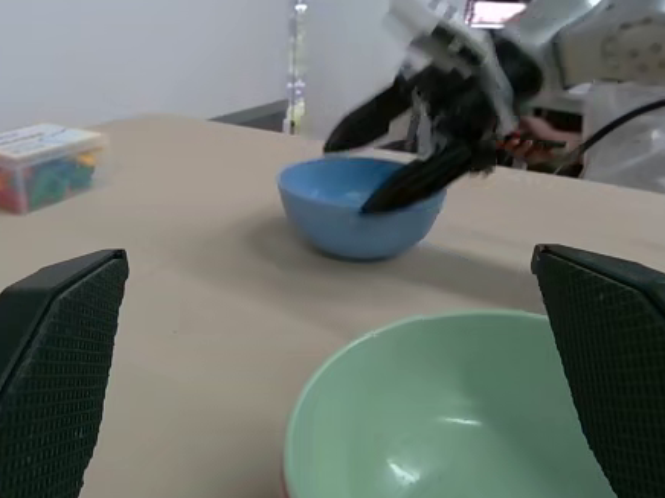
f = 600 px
1. Compare the depth of pixel (369,482) and pixel (479,69); which is closer to the camera?
Pixel (369,482).
2. Compute the depth of pixel (642,5) in camera coordinates.
33.5 centimetres.
3. Would you say pixel (412,428) is behind pixel (616,262), depth-wise, from the camera's view? Yes or no?
Yes.
4. How far back from the lens is pixel (31,186)?
52.4 centimetres.
5. What distance separates pixel (642,5) from pixel (571,299)?
30.9 centimetres.
